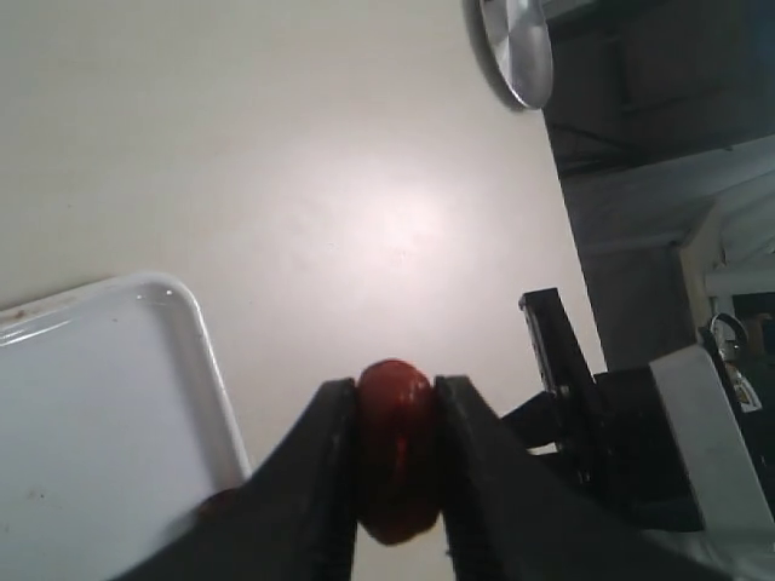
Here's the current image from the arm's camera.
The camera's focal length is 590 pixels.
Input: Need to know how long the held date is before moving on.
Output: That's around 3.2 centimeters.
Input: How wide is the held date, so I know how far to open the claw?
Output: About 1.4 centimeters.
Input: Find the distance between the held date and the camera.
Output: It's about 10.3 centimeters away.
